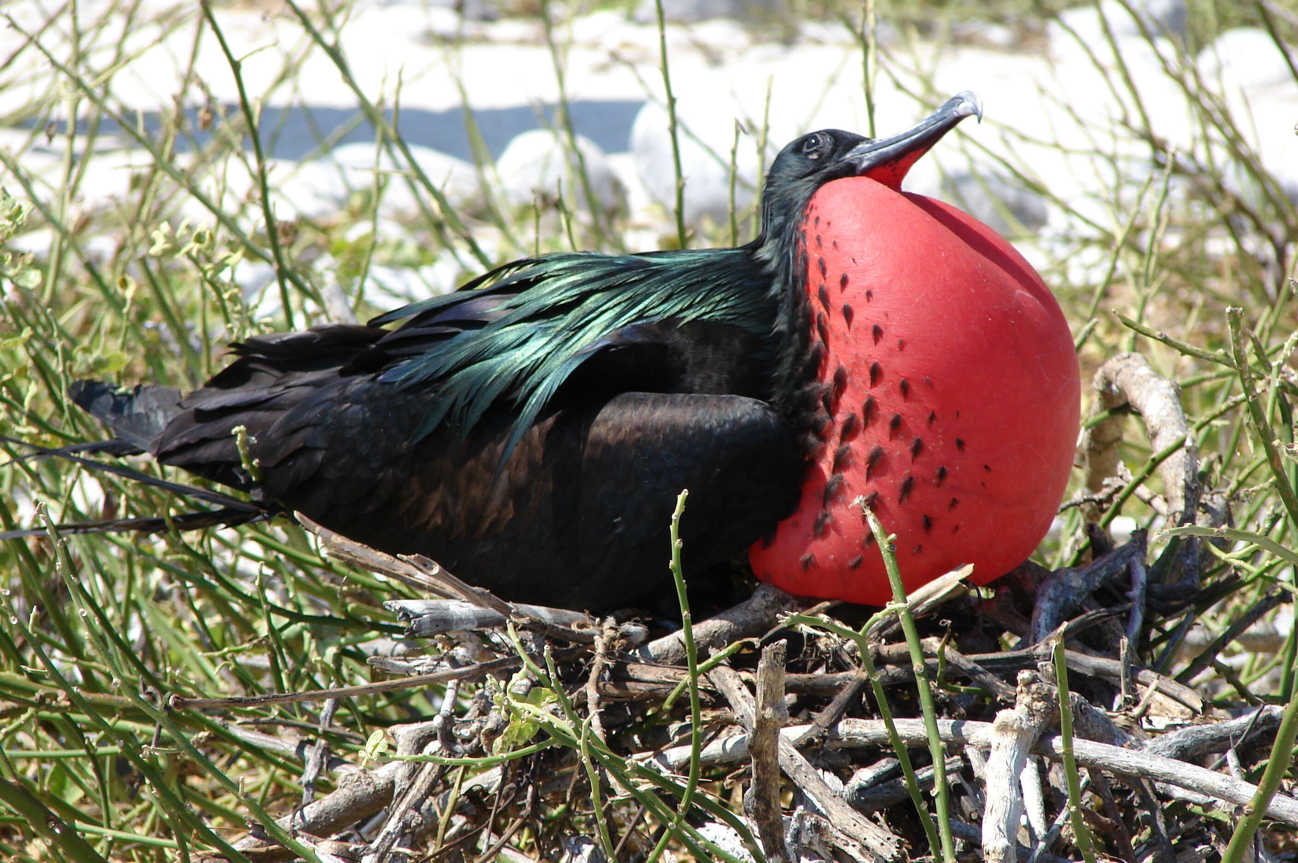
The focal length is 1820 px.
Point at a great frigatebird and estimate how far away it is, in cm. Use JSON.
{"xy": [643, 397], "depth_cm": 107.5}
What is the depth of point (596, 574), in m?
1.09
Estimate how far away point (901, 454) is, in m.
1.02
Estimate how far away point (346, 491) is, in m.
1.16
